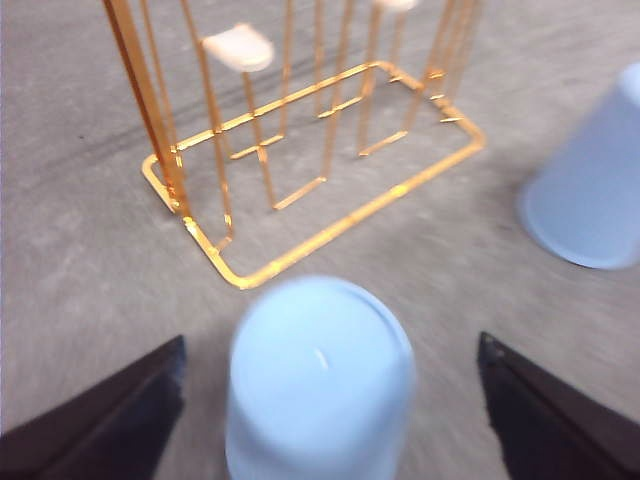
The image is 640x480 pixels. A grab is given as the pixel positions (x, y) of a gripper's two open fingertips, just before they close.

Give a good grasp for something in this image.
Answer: [[196, 123], [233, 118]]

